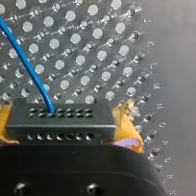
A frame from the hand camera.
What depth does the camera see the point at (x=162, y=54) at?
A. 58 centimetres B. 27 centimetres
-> B. 27 centimetres
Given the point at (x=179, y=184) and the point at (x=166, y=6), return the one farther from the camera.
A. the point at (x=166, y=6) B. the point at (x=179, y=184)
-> B. the point at (x=179, y=184)
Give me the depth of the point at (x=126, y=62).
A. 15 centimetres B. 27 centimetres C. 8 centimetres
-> B. 27 centimetres
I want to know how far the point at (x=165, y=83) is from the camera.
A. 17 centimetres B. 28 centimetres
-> B. 28 centimetres
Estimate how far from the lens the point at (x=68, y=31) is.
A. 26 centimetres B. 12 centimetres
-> A. 26 centimetres
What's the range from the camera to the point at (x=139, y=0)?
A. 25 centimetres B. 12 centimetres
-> A. 25 centimetres
